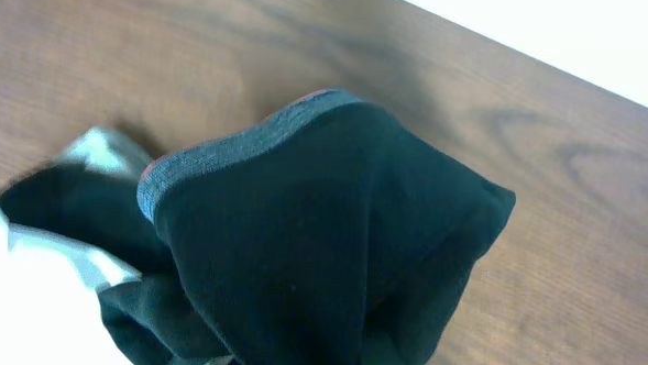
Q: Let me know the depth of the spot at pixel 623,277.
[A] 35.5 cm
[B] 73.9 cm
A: [A]
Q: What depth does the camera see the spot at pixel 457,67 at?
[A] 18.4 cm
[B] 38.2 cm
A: [B]
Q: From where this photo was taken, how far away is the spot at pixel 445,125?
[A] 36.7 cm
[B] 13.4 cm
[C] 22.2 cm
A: [A]
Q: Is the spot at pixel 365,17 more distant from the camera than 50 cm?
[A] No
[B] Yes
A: [A]
